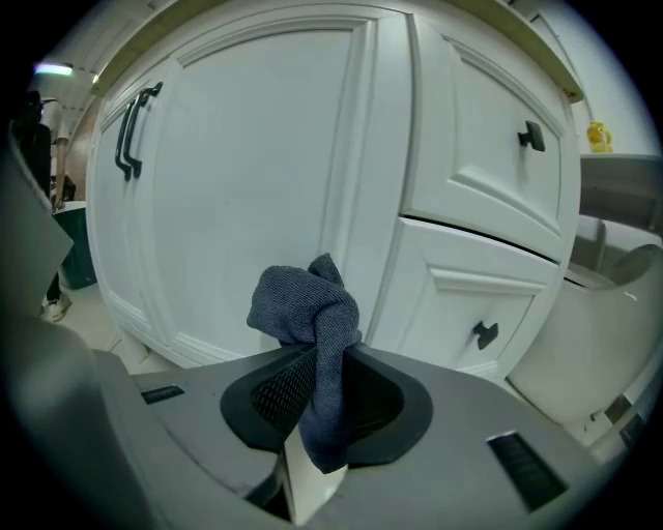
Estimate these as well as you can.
Tell me which of the surface at <197, 320> and the dark blue cloth at <308, 311> is more distant from the lens. Answer in a sentence.
Answer: That's the surface at <197, 320>.
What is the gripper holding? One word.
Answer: Cloth
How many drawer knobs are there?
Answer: There are two drawer knobs.
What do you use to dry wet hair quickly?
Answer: A hair dryer
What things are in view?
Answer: Cloth, white cabinet, drawers, toilet, yellow bottle, green bin, person
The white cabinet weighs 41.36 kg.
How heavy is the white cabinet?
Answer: The white cabinet weighs 41.36 kg.
